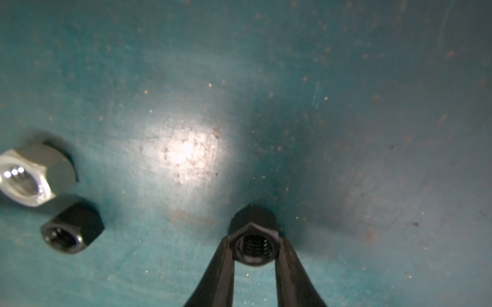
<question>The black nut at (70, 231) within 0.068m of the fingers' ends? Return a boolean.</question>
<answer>false</answer>
